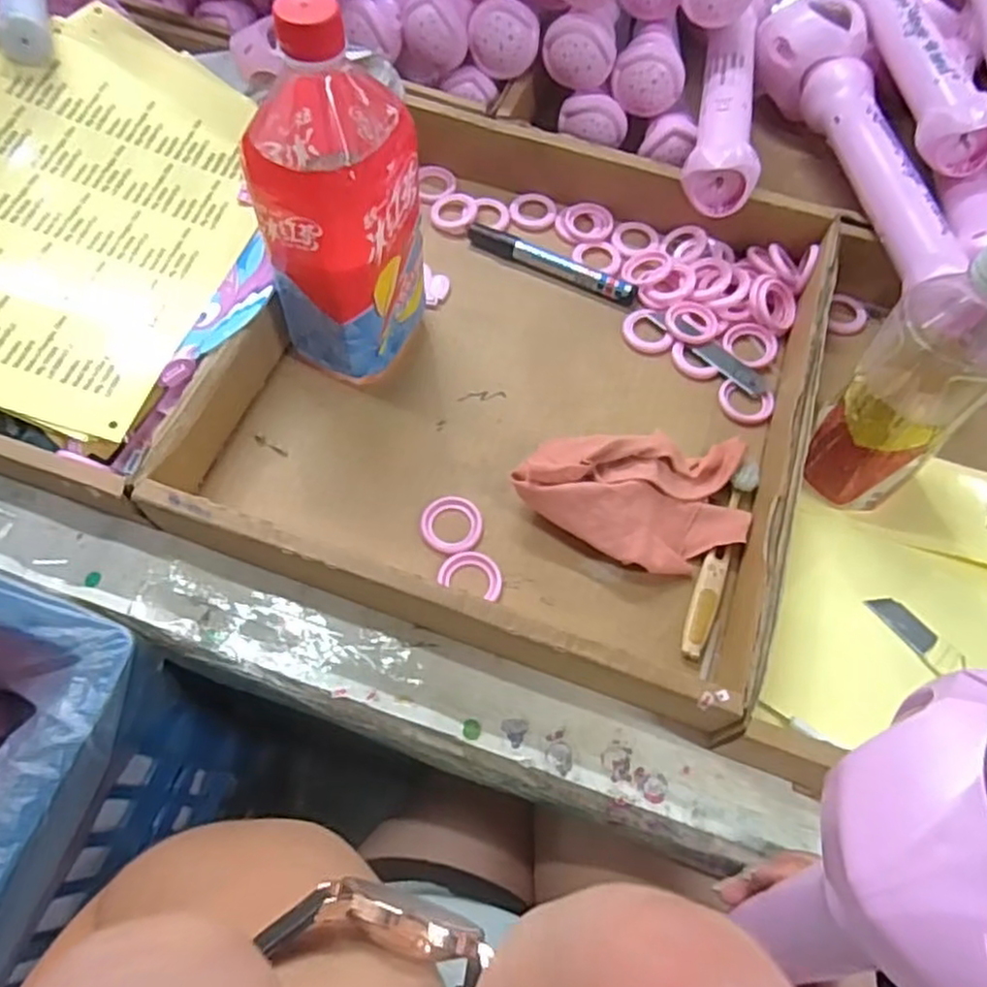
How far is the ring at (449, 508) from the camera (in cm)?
44.6
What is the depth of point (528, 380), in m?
0.446
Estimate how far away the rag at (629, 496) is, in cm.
43.7
